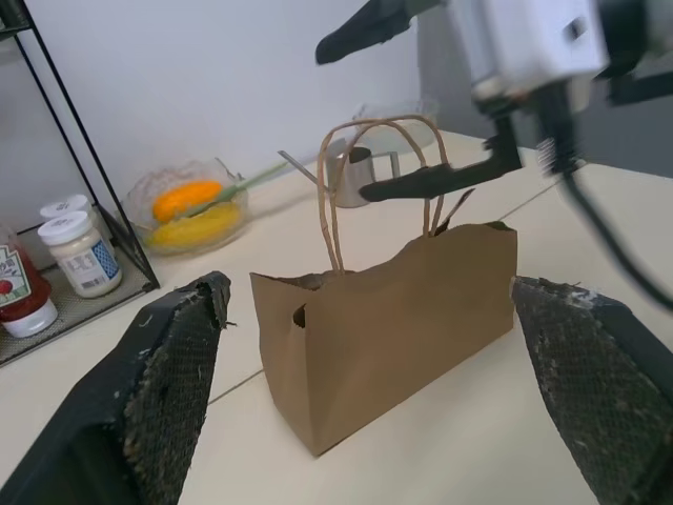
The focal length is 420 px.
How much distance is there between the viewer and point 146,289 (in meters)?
0.515

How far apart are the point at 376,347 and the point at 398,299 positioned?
38 mm

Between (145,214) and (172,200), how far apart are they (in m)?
0.047

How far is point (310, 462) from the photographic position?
0.299m

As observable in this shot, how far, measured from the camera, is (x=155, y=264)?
1.867ft

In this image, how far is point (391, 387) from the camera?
317 mm

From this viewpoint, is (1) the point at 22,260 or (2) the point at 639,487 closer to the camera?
(2) the point at 639,487

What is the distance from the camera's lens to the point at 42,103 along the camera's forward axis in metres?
0.535

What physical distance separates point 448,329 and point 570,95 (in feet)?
0.709

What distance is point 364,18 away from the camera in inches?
7.76

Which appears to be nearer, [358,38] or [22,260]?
[358,38]

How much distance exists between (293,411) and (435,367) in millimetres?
120

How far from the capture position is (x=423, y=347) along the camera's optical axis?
318 millimetres

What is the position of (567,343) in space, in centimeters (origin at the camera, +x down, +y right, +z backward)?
(1.7, 4.4, -7.8)

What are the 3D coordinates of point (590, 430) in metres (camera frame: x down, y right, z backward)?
(0.031, 0.045, -0.072)

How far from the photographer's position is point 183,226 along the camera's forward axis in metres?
0.555

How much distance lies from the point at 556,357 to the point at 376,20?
172mm

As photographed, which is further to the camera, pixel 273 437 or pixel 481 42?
pixel 273 437

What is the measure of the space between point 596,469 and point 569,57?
0.123 m

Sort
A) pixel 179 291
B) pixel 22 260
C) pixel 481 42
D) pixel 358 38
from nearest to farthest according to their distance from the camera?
pixel 179 291, pixel 481 42, pixel 358 38, pixel 22 260

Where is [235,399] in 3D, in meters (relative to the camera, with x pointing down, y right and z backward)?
(0.125, -0.087, -0.358)

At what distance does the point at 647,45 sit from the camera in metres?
0.144

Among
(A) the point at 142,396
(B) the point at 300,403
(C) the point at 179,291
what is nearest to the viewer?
(A) the point at 142,396
